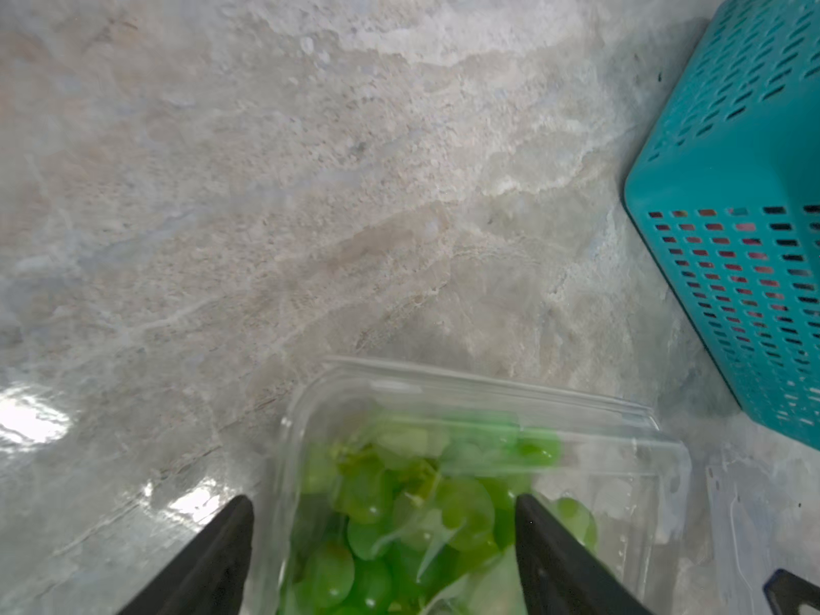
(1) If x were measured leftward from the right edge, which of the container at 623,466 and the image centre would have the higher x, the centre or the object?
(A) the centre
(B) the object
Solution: (A)
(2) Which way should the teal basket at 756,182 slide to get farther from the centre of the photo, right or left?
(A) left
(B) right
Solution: (B)
